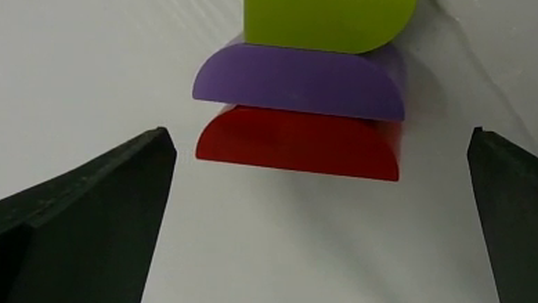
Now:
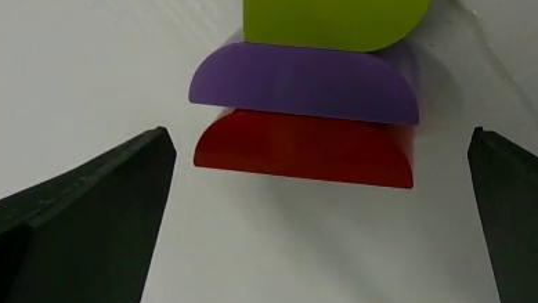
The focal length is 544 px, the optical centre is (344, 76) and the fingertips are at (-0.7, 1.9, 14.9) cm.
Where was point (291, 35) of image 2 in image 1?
[288, 37]
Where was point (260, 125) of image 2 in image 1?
[259, 120]
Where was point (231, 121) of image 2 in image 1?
[232, 116]
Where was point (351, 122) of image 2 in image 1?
[343, 118]
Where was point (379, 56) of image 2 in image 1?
[368, 57]
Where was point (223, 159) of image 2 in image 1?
[225, 152]
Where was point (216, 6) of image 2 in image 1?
[219, 10]
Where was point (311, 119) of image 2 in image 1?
[306, 115]
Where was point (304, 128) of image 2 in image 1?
[300, 123]
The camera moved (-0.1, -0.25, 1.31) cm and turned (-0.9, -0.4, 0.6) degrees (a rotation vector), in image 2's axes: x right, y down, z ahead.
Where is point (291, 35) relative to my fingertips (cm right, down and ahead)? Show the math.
Same point in image 1: (288, 37)
Lens distortion: small
With the camera's turn undone = (288, 37) rotated by (0.9, 0.4, -0.6) degrees = (291, 29)
Disparity in y = 29 − 35 = -6 px, too small to triangulate
Estimated depth ≈ 14.1 cm
Right of the camera = (x − centre x) × depth ÷ focal length = (291 − 344) × 14.1 ÷ 544 = -1.4 cm
Down from the camera = (y − centre y) × depth ÷ focal length = (35 − 76) × 14.1 ÷ 544 = -1.1 cm
From the fingertips = (right, down, depth) − fingertips = (-1.4, -1.1, 14.1) − (-0.7, 1.9, 14.9) = (-0.7, -3.0, -0.8) cm
Is that point where the fingertips would close? no
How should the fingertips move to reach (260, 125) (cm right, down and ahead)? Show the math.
Same point in image 1: (259, 120)
Lens distortion: small
With the camera's turn undone = (259, 120) rotated by (0.9, 0.4, -0.6) degrees = (263, 112)
Disparity in y = 112 − 125 = -13 px
Pixels from centre = 112 − 76 = 36 px
Depth = (focal length × move down − pixels from centre × move ahead) ÷ disparity = (544 × (-0.25) − 36 × 1.31) ÷ (-13) = (-136 − 47.16) ÷ (-13) = -183.16 ÷ (-13) = 14.1 cm
Right of the camera = (x − centre x) × depth ÷ focal length = (260 − 344) × 14.1 ÷ 544 = -2.2 cm
Down from the camera = (y − centre y) × depth ÷ focal length = (125 − 76) × 14.1 ÷ 544 = 1.3 cm
From the fingertips = (right, down, depth) − fingertips = (-2.2, 1.3, 14.1) − (-0.7, 1.9, 14.9) = (-1.5, -0.6, -0.8) cm
Is that point where the fingertips would close? maybe
